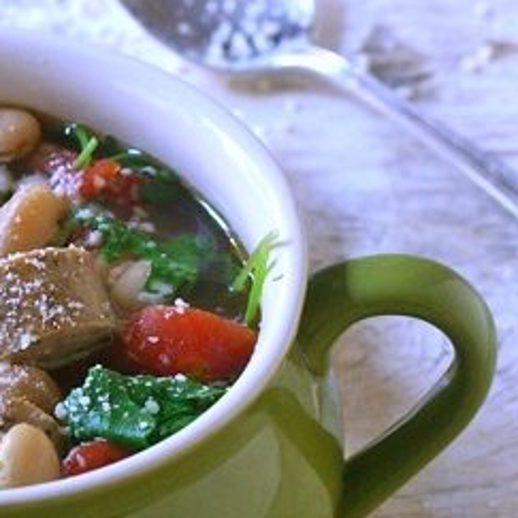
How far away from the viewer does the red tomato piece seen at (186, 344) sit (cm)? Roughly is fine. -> Maybe 39 cm.
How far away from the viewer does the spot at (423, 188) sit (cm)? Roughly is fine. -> Maybe 52 cm.
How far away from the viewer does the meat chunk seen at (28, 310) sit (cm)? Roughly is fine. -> Maybe 39 cm.
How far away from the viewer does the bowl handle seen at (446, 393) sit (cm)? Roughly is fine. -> Maybe 39 cm.
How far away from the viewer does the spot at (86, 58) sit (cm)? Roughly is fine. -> Maybe 43 cm.
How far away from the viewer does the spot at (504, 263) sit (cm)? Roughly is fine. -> Maybe 50 cm.
